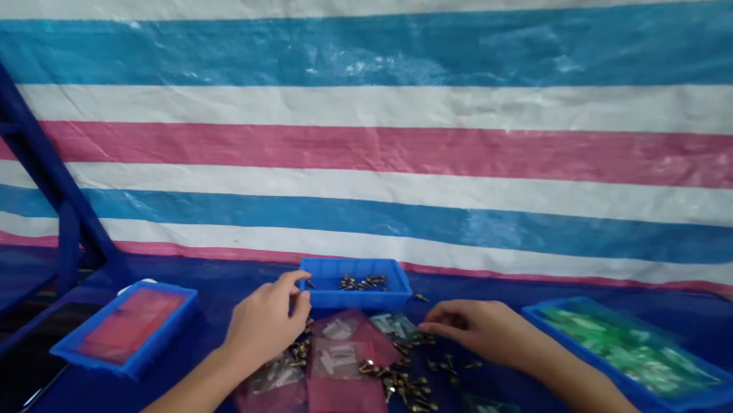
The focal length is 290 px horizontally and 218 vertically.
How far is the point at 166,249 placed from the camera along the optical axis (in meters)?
0.458

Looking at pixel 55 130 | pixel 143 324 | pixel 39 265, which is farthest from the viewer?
pixel 39 265

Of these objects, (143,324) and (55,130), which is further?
(55,130)

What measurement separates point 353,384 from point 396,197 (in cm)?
33.5

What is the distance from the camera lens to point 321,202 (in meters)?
0.470

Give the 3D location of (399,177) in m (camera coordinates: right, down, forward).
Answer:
(0.043, -0.051, 0.467)

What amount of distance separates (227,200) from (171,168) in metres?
0.103

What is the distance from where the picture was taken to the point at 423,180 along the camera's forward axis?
0.471 metres

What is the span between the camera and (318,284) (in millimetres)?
446

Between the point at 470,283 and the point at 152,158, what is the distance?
578 mm

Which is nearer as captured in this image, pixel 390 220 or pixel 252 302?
pixel 252 302

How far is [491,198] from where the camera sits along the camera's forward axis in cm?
48.7

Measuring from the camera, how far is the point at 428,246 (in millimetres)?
506

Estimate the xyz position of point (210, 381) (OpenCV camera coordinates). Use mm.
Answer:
(-134, 204, 197)

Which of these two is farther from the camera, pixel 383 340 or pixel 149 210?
pixel 149 210

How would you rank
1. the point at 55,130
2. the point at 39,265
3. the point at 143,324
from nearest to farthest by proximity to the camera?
the point at 143,324 < the point at 55,130 < the point at 39,265

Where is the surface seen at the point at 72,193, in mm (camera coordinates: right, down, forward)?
(-452, -40, 363)

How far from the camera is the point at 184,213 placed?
431 mm

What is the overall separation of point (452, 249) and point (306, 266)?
23.4 cm

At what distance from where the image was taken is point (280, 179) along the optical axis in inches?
17.64

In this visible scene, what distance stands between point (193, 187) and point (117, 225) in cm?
19.0

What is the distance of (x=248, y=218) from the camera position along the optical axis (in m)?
0.461

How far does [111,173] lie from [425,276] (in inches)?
22.04
